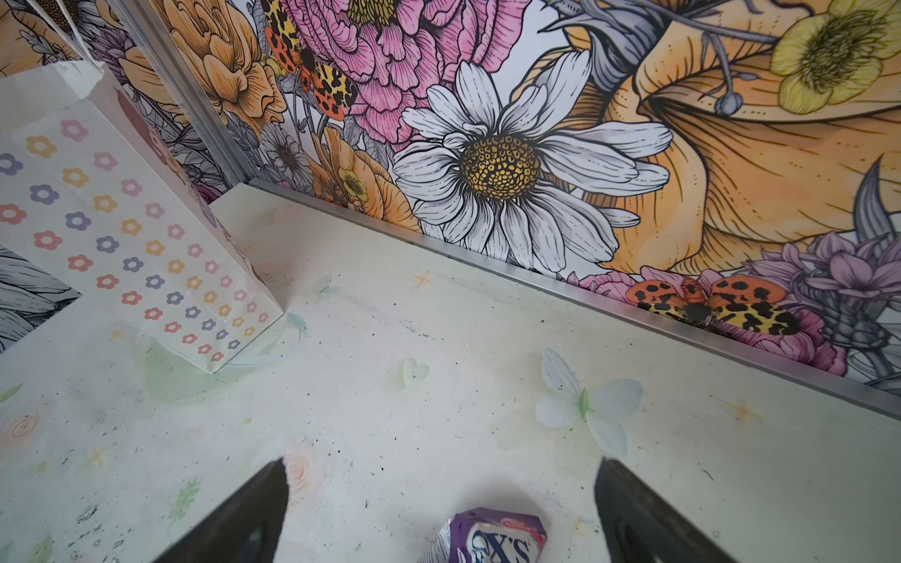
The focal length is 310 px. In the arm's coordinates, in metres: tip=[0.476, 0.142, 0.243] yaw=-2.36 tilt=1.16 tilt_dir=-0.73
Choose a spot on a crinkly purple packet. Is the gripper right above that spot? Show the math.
Crinkly purple packet: pixel (483, 536)
Where the gripper would land: (469, 534)
Gap right in the image ≈ 0.010 m
Gap up in the image ≈ -0.001 m
Image right, in the arm's axes = (cos(yaw), sin(yaw)) = (cos(-2.36), sin(-2.36)) = (-0.710, -0.704)
Image up, in the arm's axes = (-sin(yaw), cos(yaw)) = (0.704, -0.710)
Move = gap right × image right + gap up × image up = 0.010 × (-0.710, -0.704) + (-0.001) × (0.704, -0.710) = (-0.008, -0.006) m
Goal = tip + move = (0.476, 0.142) + (-0.008, -0.006) = (0.468, 0.136) m
Length of the move = √((-0.008)² + (-0.006)²) = 0.010 m
Lined up (within 0.02 m)? 0.010 < 0.02, so yes
